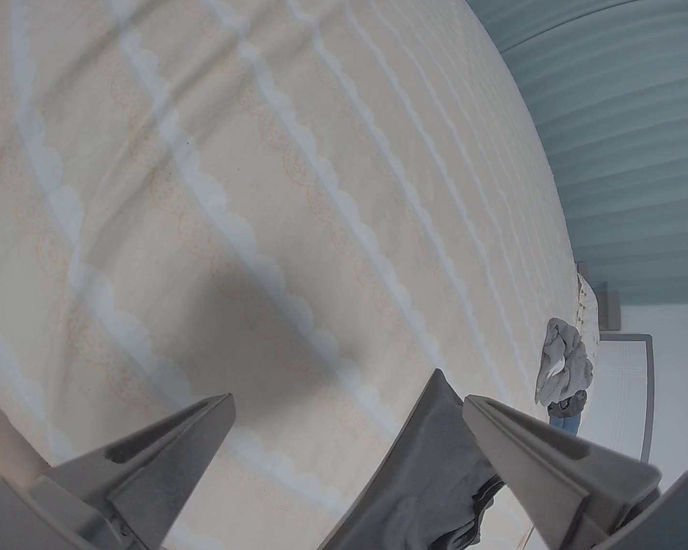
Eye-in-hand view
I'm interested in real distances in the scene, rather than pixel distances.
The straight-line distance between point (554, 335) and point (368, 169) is 0.623 m.
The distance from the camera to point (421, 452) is 0.188 m.
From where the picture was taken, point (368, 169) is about 0.193 m away.
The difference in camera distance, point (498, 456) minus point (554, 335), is -0.427 m.
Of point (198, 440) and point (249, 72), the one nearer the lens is point (198, 440).
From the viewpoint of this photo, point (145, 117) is 0.101 m away.
